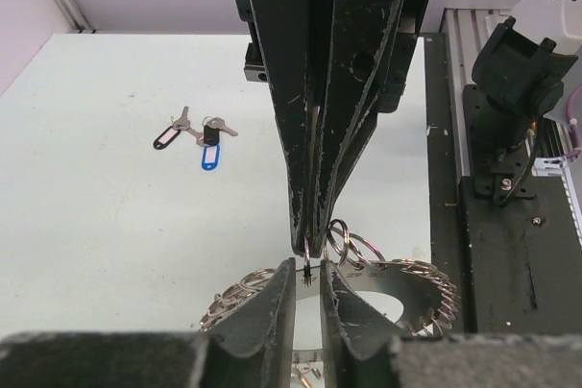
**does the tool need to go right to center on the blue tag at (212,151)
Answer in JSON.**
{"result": false}

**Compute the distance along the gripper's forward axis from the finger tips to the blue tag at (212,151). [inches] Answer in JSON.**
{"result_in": 12.9}

